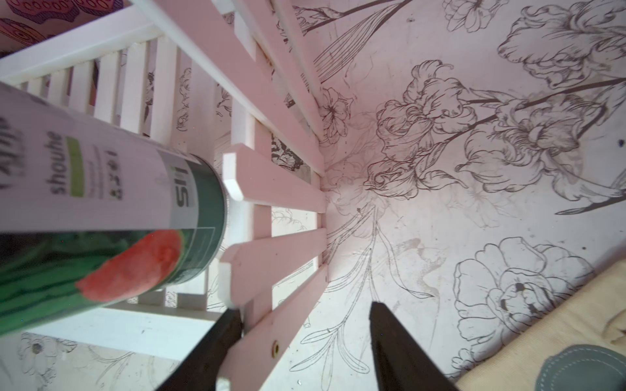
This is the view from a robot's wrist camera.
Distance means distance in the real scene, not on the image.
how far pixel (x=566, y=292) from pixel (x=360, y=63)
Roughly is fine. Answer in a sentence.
Measured point to point, pixel (x=566, y=292) and pixel (x=360, y=63) are 270 mm apart.
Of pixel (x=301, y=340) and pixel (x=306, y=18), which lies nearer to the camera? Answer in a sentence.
Of pixel (x=306, y=18) and pixel (x=301, y=340), the one nearer the lens is pixel (x=301, y=340).
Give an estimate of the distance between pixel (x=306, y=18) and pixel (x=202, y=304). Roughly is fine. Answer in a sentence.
Going straight from pixel (x=306, y=18) to pixel (x=202, y=304) covers 313 mm.
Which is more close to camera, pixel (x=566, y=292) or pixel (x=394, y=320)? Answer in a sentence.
Comparing pixel (x=566, y=292) with pixel (x=394, y=320), the nearer to the camera is pixel (x=394, y=320).
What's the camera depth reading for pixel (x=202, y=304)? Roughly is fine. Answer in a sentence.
The depth at pixel (x=202, y=304) is 125 mm.
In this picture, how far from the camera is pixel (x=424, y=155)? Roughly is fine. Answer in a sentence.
The estimated depth of pixel (x=424, y=155) from the camera is 221 mm.
